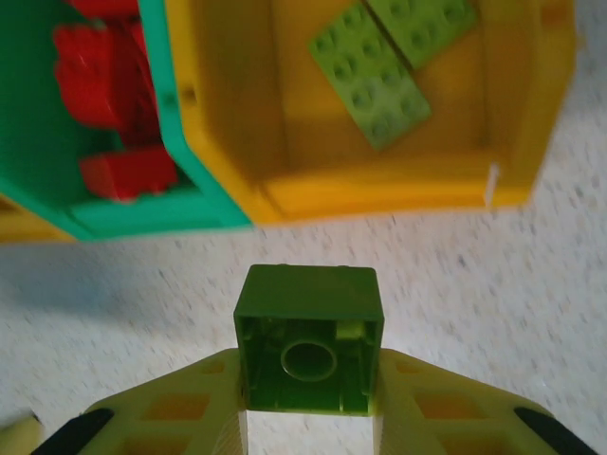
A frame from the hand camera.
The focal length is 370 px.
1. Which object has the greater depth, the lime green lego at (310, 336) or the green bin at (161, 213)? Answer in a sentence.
Of the lime green lego at (310, 336) and the green bin at (161, 213), the more distant from the viewpoint is the green bin.
